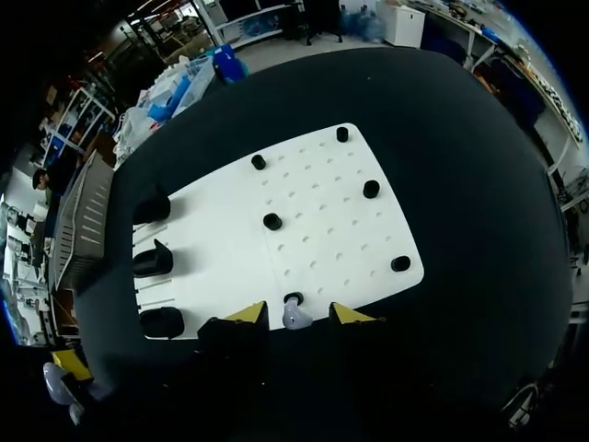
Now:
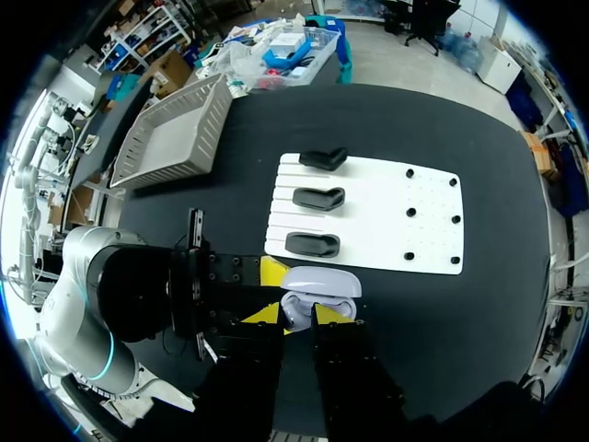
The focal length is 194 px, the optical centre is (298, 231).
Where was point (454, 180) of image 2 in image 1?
[342, 130]
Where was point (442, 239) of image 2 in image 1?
[357, 240]
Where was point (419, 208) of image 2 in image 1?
[289, 207]
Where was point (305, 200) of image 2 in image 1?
[139, 266]
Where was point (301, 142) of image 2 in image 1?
[151, 193]
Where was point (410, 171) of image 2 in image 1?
[259, 159]
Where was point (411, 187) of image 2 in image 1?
[270, 180]
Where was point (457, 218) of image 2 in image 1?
[374, 186]
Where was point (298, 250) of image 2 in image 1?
[149, 328]
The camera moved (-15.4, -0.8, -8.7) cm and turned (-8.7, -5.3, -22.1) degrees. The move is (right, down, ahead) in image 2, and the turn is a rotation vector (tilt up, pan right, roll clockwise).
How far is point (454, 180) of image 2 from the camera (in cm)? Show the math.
Same point in image 1: (342, 130)
Lens distortion: too large to triangulate
Estimated depth ≈ 22.5 cm
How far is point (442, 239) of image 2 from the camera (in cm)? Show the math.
Same point in image 1: (357, 240)
Lens distortion: too large to triangulate
Estimated depth ≈ 22.6 cm
